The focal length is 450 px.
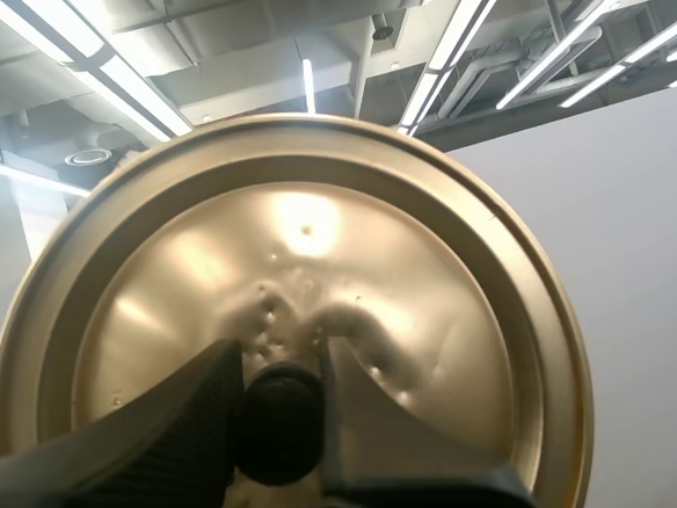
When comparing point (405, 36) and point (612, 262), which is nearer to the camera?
point (612, 262)

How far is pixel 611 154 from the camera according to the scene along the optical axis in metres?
0.526

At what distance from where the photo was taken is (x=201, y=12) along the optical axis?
6.833ft

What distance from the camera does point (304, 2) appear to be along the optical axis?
2218 millimetres

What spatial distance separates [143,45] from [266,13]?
0.649 m

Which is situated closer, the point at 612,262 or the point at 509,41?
the point at 612,262

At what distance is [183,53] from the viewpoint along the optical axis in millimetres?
2454

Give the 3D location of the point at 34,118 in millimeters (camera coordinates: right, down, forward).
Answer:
(-2062, -916, 3012)

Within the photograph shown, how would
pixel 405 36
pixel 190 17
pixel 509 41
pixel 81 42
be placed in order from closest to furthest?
pixel 81 42 → pixel 190 17 → pixel 405 36 → pixel 509 41

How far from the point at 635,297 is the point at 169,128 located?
306.9 centimetres

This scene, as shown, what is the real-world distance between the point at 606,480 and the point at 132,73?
100.64 inches

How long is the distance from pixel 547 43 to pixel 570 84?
71.9 centimetres

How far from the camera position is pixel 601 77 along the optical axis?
4.704 meters

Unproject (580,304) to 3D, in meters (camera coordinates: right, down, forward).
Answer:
(0.283, 0.059, 0.526)

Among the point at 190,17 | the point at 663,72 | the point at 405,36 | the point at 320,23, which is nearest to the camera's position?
the point at 190,17

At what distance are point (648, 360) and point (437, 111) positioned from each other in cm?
484.5

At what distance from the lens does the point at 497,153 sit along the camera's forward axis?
0.525 meters

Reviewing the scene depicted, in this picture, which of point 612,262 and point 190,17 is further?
point 190,17

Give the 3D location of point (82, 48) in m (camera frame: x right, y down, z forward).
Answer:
(-1.101, -0.887, 1.918)

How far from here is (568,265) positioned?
52.6 centimetres

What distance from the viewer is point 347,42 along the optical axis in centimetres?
344.6

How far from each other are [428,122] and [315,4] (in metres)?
3.112

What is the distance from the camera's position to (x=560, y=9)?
3.900m
